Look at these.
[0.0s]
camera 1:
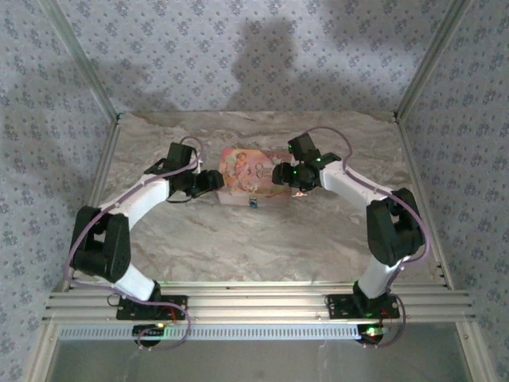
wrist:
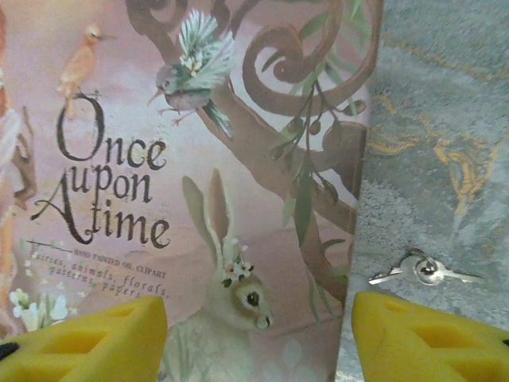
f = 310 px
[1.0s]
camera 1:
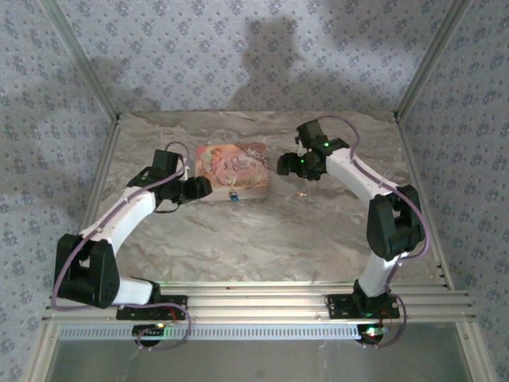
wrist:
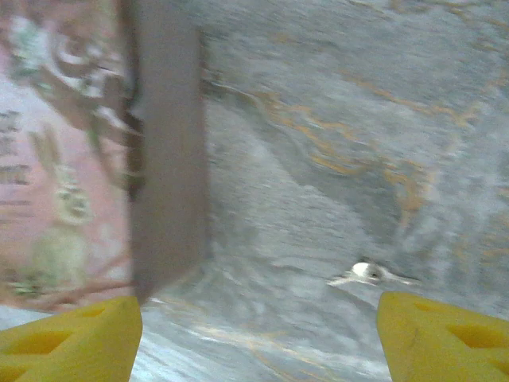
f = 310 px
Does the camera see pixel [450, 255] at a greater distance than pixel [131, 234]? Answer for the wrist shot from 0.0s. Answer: yep
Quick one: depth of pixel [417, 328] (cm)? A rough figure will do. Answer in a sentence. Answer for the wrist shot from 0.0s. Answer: It's about 7 cm away.
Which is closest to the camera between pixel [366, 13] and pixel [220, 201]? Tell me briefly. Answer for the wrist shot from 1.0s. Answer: Should be pixel [366, 13].
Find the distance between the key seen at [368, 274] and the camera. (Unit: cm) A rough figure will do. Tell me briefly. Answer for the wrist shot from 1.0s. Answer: Roughly 19 cm.
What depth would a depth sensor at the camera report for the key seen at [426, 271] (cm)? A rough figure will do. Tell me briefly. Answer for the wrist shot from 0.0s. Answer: About 16 cm.
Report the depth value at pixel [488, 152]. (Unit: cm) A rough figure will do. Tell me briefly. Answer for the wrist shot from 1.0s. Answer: 17 cm.
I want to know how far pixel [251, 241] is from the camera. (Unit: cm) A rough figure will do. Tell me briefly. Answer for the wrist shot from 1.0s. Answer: Around 21 cm.
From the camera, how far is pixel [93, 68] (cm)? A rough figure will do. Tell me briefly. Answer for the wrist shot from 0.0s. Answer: Maybe 12 cm.
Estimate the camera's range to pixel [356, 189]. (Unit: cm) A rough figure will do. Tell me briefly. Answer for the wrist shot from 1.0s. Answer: 19 cm from the camera.
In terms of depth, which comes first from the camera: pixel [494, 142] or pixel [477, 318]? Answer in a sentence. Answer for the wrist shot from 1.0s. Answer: The nearer one is pixel [477, 318].
